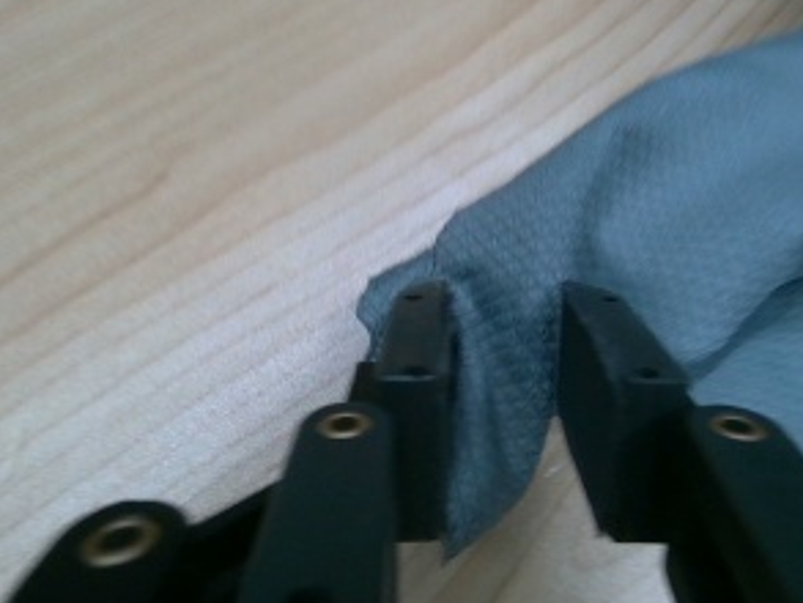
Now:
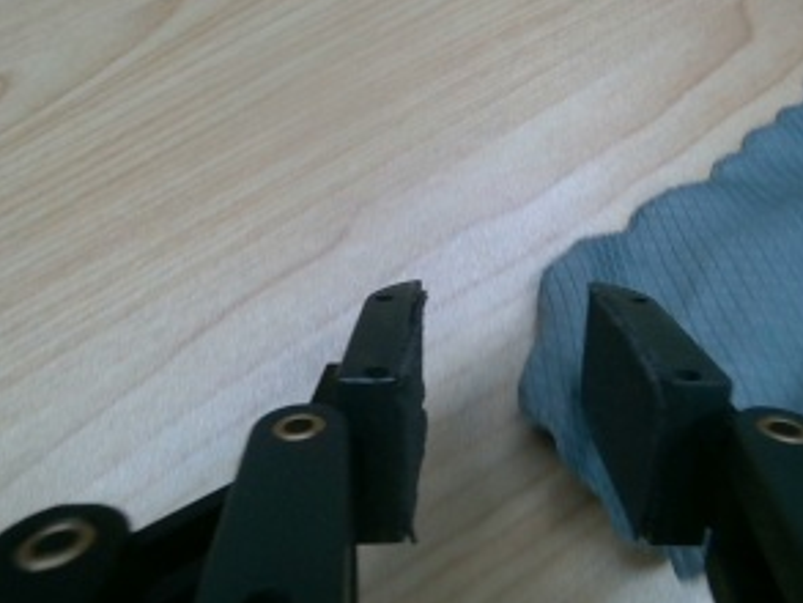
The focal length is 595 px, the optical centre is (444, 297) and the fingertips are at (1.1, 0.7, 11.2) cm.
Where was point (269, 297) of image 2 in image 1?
[88, 237]
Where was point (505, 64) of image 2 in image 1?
[324, 21]
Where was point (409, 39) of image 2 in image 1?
[234, 3]
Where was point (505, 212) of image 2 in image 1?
[318, 148]
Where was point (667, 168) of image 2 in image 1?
[471, 102]
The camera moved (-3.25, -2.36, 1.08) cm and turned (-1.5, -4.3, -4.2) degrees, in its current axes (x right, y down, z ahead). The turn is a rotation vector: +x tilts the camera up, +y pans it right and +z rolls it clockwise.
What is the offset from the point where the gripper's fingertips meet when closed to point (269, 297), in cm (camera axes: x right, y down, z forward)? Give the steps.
Match in image 1: (88, 237)
Lens distortion: small
Without the rotation = (88, 237) rotated by (1.5, 4.3, 4.2) degrees = (151, 201)
Shift in x = 151 - 269 = -118 px
Pixels from centre = 151 - 444 = -293 px
Depth = (focal length * move right - pixels from centre * move ahead) / shift = (595 * (-3.25) - (-293) * 1.08) / (-118) = (-1933.75 - (-316.44)) / (-118) = -1617.31 / (-118) = 13.7 cm
Right of the camera = (x - centre x) * depth / focal length = (269 - 444) * 13.7 / 595 = -4.0 cm
Down from the camera = (y - centre y) * depth / focal length = (297 - 297) * 13.7 / 595 = 0.0 cm
From the fingertips = (right, down, depth) - fingertips = (-4.0, 0.0, 13.7) - (1.1, 0.7, 11.2) = (-5.1, -0.7, 2.5) cm
If I closed now, would that point be between the fingertips? no
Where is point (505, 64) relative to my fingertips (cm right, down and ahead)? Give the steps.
Match in image 1: (324, 21)
Lens distortion: small
Without the rotation = (324, 21) rotated by (1.5, 4.3, 4.2) degrees = (390, -1)
Shift in x = 390 - 505 = -115 px
Pixels from centre = 390 - 444 = -54 px
Depth = (focal length * move right - pixels from centre * move ahead) / shift = (595 * (-3.25) - (-54) * 1.08) / (-115) = (-1933.75 - (-58.32)) / (-115) = -1875.43 / (-115) = 16.3 cm
Right of the camera = (x - centre x) * depth / focal length = (505 - 444) * 16.3 / 595 = 1.7 cm
Down from the camera = (y - centre y) * depth / focal length = (64 - 297) * 16.3 / 595 = -6.4 cm
From the fingertips = (right, down, depth) - fingertips = (1.7, -6.4, 16.3) - (1.1, 0.7, 11.2) = (0.6, -7.1, 5.1) cm
If I closed now, would that point be between the fingertips? no
